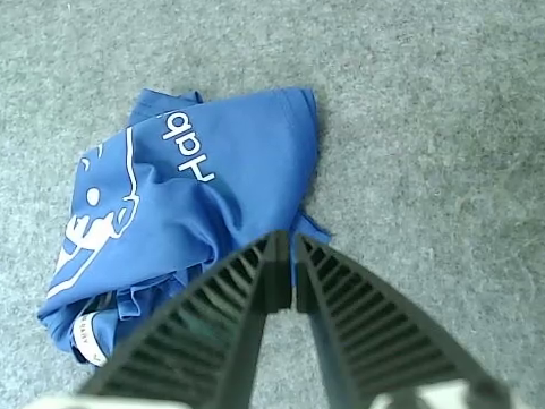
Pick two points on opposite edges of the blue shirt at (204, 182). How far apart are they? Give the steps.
Real span ≈ 19.6 cm
Endpoints: (57, 263), (316, 121)
Apparent span = √((316 - 57)² + (263 - 121)²) = 295 px
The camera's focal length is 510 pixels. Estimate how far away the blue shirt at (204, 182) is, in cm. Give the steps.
Depth = focal length × real span / apparent span = 510 × 19.6 / 295 = 33.9 cm
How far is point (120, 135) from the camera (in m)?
0.333
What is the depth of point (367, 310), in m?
0.103
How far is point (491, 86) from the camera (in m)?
0.331
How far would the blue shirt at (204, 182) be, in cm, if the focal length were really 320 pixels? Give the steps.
Depth = focal length × real span / apparent span = 320 × 19.6 / 295 = 21.3 cm
